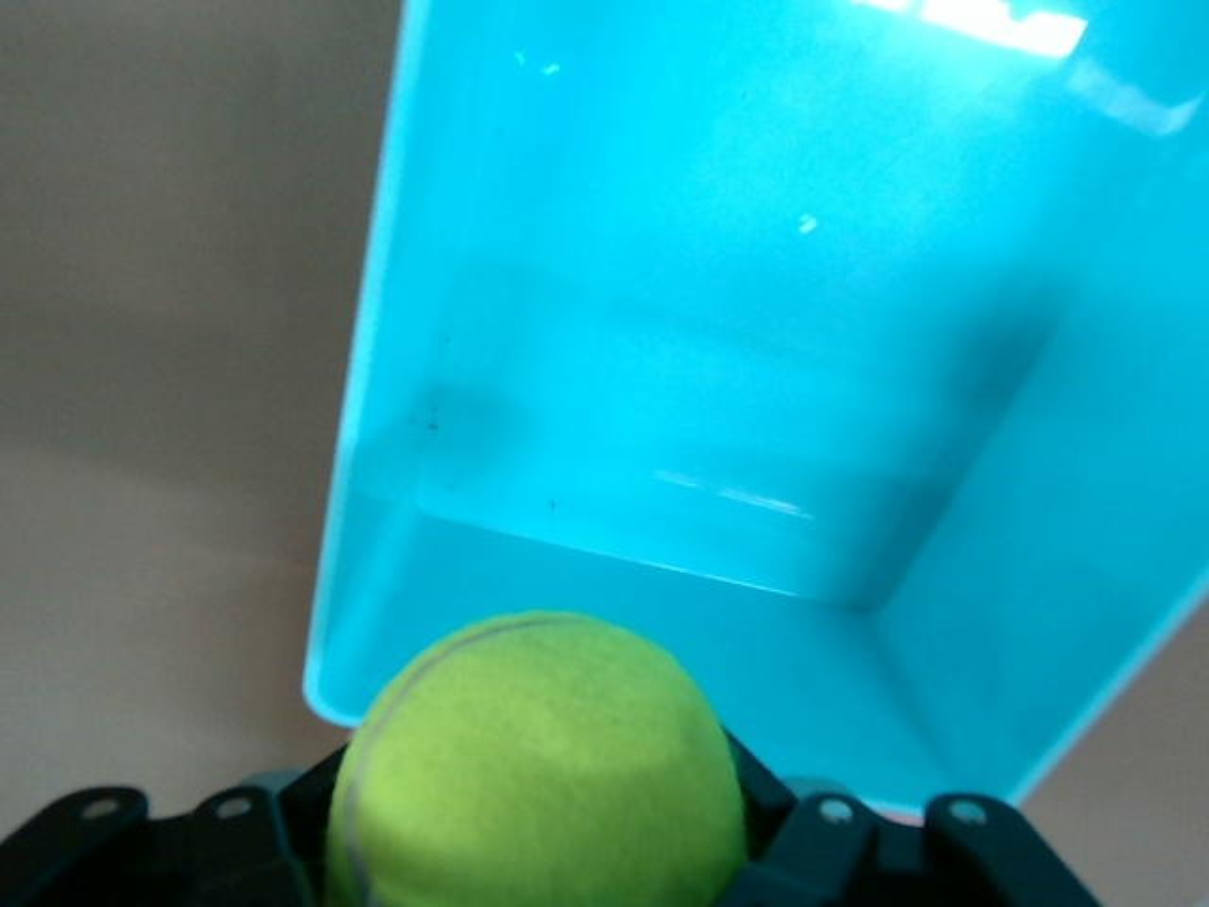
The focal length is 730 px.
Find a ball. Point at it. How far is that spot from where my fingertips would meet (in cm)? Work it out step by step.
Where the fingertips would meet: at (561, 722), depth ≈ 16.4 cm
Ball: at (543, 764), depth ≈ 10.4 cm
Ahead = object depth − fingertip depth = 10.4 − 16.4 = -6.0 cm
Right of the fingertips ≈ 0.1 cm
Down from the fingertips ≈ -1.6 cm
Straight-line distance = √(ahead² + right² + down²) = √((-6.0)² + 0.1² + (-1.6)²) = 6.2 cm
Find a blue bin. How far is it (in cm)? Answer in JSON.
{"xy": [783, 339], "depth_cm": 27.4}
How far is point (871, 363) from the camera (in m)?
0.280
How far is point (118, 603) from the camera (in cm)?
31.7
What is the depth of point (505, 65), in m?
0.222
